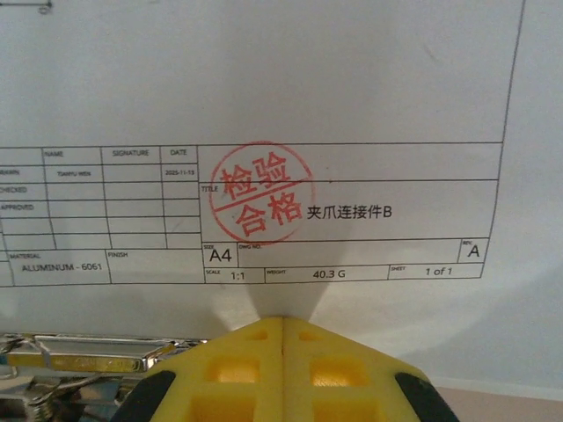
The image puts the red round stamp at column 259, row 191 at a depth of 8 cm.
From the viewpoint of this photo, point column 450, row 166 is 8 cm away.
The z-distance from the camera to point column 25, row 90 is 7 cm.
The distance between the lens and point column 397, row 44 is 7 cm.
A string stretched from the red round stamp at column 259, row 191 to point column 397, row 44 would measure 4 cm.
